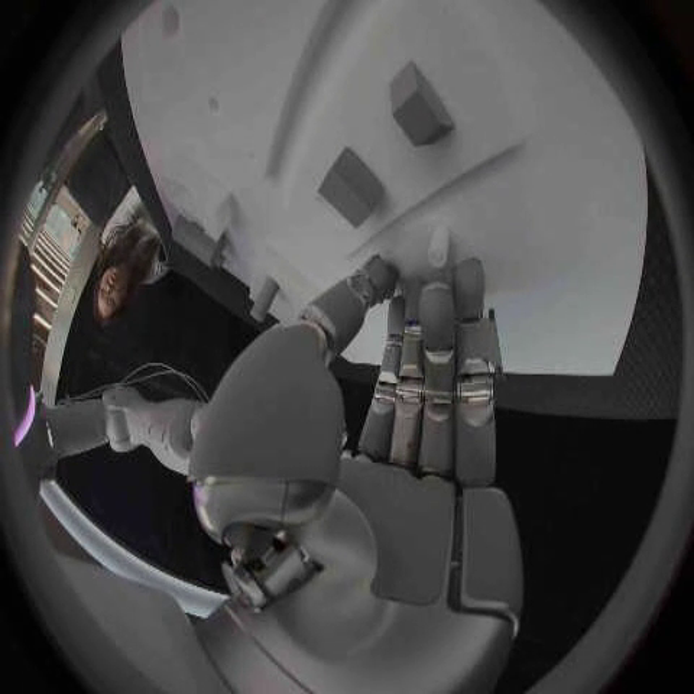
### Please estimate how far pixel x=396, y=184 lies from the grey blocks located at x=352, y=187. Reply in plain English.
The distance of pixel x=396, y=184 from the grey blocks located at x=352, y=187 is about 2 cm.

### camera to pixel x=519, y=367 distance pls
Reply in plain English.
The camera sees pixel x=519, y=367 at a depth of 14 cm.

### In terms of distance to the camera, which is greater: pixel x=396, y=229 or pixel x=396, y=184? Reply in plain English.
Measured from the camera, the farther of pixel x=396, y=229 and pixel x=396, y=184 is pixel x=396, y=229.

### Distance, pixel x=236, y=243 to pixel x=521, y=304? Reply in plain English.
The distance of pixel x=236, y=243 from pixel x=521, y=304 is about 26 cm.

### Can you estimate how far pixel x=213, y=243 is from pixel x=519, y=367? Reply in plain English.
Between pixel x=519, y=367 and pixel x=213, y=243, the distance is 32 cm.

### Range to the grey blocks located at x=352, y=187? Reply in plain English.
Measured from the camera, the grey blocks located at x=352, y=187 is 6 cm away.

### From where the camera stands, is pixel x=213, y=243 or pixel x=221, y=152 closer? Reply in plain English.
Between pixel x=213, y=243 and pixel x=221, y=152, the lens is nearest to pixel x=221, y=152.

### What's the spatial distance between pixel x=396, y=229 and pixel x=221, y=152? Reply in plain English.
Straight-line distance, pixel x=396, y=229 to pixel x=221, y=152: 12 cm.

